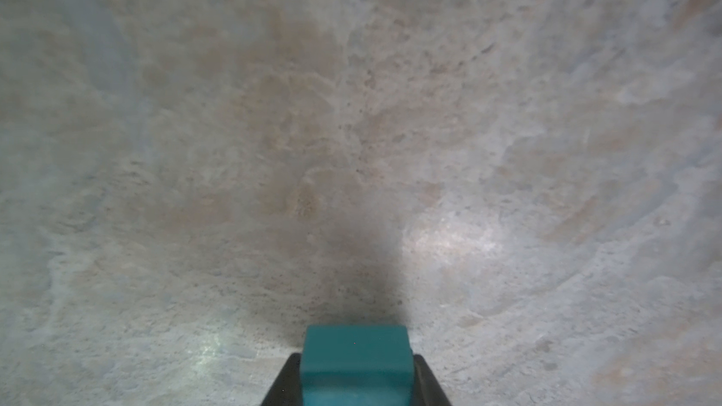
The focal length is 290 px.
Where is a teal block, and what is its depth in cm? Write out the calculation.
Location: (358, 359)
Edge pixels: (300, 380), (413, 380)
Size in pixels = 413 − 300 = 113 px
Physical size ≈ 3.0 cm
Distance from the camera = focal length × physical size / size in pixels = 290 × 3.0 / 113 = 7.7 cm
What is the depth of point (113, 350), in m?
0.10
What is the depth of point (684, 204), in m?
0.08
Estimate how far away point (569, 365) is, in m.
0.11
